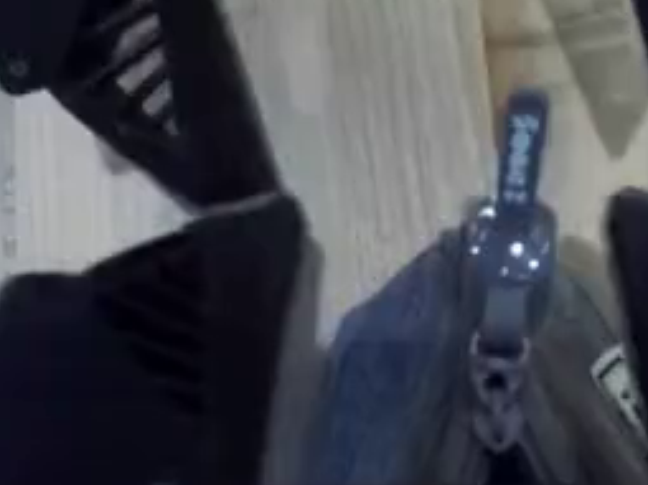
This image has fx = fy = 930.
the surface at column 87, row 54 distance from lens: 19.8 cm.
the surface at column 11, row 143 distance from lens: 27.5 cm.
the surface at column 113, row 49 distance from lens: 20.0 cm.
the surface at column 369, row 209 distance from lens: 27.2 cm.
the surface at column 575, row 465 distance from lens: 18.3 cm.
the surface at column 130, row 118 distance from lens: 20.4 cm.
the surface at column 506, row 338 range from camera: 17.9 cm.
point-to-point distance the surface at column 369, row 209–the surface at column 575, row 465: 11.0 cm.
